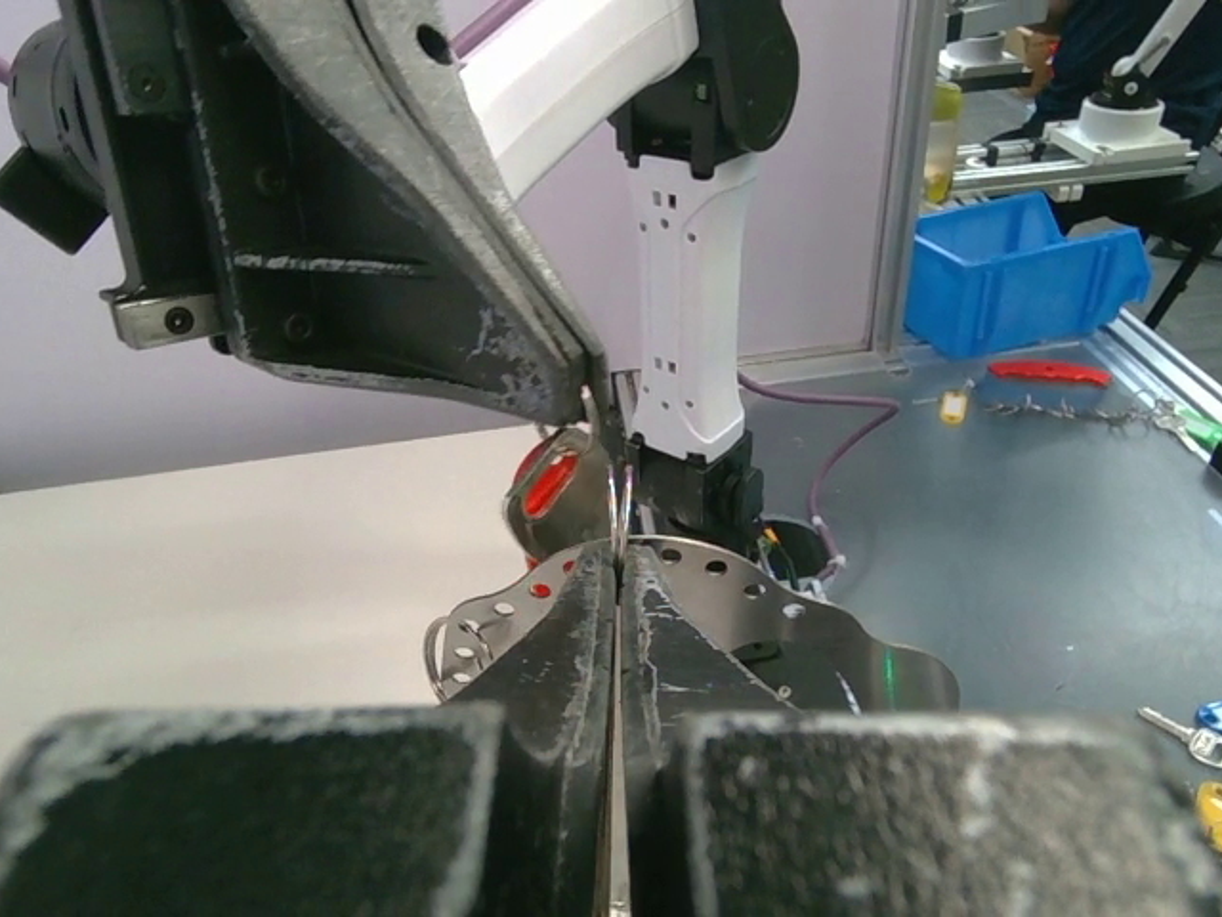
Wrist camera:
### Compared with the blue bin at [1014, 285], is the silver key at [1211, 749] down or up in the picture?
Down.

### For horizontal centring in the photo, must the blue bin at [1014, 285] travel left or right?
Left.

### Robot gripper fingers open to 10 centimetres: is the blue bin at [1014, 285] narrow enough to fit between them?
No.

### From the camera's point of view, does the blue bin at [1014, 285] need to move closer or farther to get to the silver key at [1211, 749]?
Closer.

